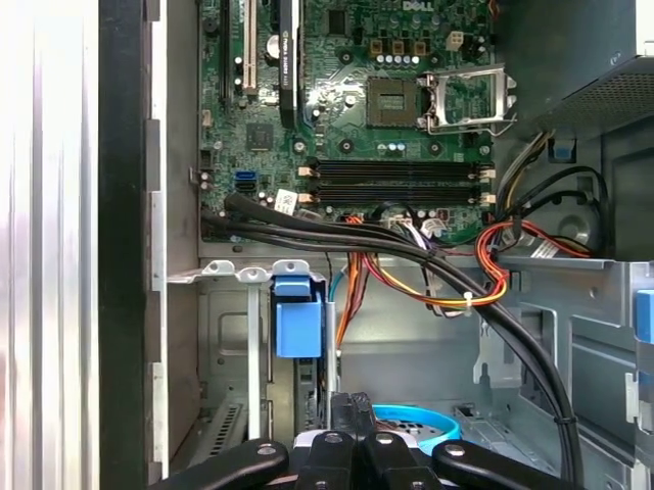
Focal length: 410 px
Find the distance between the spot at (403,381) and the camera. I need it in inches. Answer in JSON. -> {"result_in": 14.0}
Where along the depth axis is the spot at (144,386), counting from the camera in inches? Answer in JSON. -> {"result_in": 6.8}
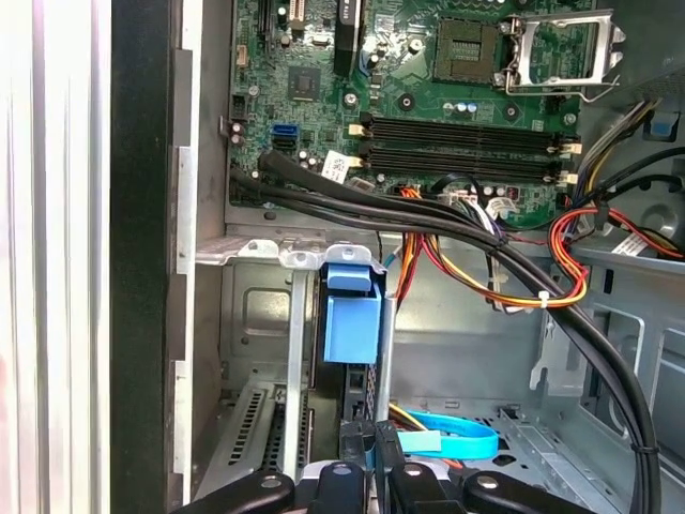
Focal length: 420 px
Find the distance between the spot at (64,148) and the camera. I need it in inches. Answer in JSON. -> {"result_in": 11.8}
Where along the depth axis is the spot at (324,433), counting from the camera in inches? Answer in JSON. -> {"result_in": 6.9}
